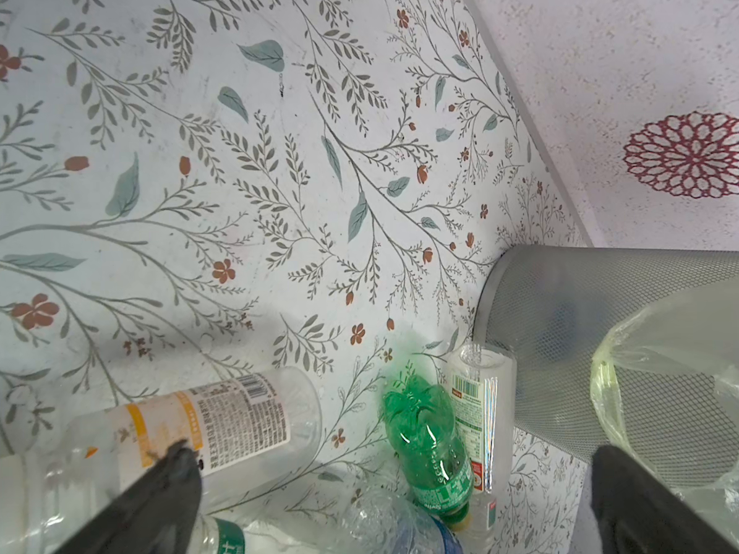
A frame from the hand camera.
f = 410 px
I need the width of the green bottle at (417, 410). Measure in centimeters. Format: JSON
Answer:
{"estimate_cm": 5.6}
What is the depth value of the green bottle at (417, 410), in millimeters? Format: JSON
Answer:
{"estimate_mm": 346}
